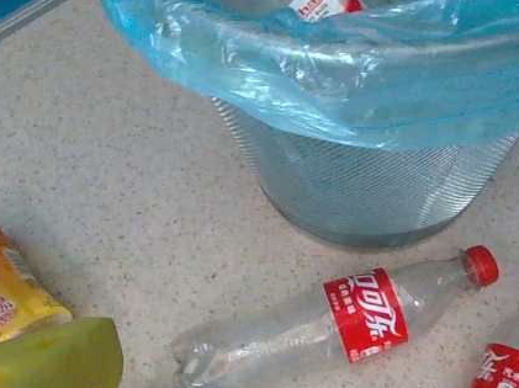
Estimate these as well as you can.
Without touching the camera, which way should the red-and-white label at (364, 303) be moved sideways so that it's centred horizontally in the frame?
Left.
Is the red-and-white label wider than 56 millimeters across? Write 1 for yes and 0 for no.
0
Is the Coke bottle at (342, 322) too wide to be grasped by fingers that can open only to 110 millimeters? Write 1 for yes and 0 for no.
0
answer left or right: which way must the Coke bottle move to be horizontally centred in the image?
Left.
